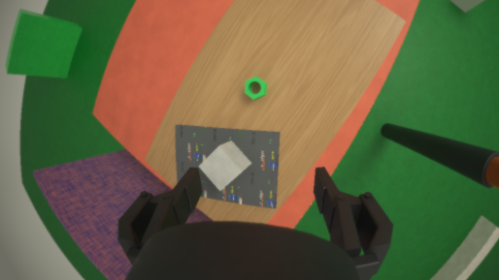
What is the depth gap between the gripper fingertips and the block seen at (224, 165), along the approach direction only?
21.2 centimetres ahead.

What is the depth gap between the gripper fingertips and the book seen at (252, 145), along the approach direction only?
27.0 centimetres ahead.

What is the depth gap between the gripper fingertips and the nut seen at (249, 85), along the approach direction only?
29.2 centimetres ahead.

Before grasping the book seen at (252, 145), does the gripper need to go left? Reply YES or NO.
YES

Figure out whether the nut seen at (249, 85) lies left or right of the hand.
Going by the photo, left.

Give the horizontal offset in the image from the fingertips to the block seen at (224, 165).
Something like 7.1 centimetres to the left.

